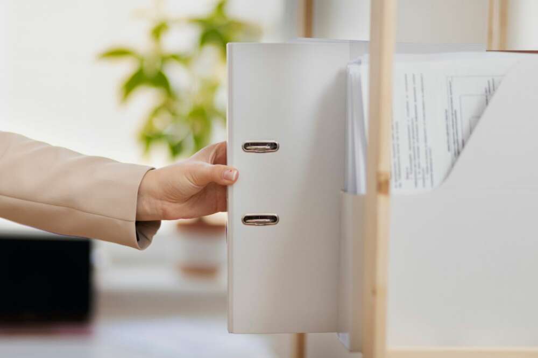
The real-world width of the white binder seen at (294, 187) is close to 27.5cm.
Relative to the camera, the white binder seen at (294, 187) sits at a depth of 94.4cm.
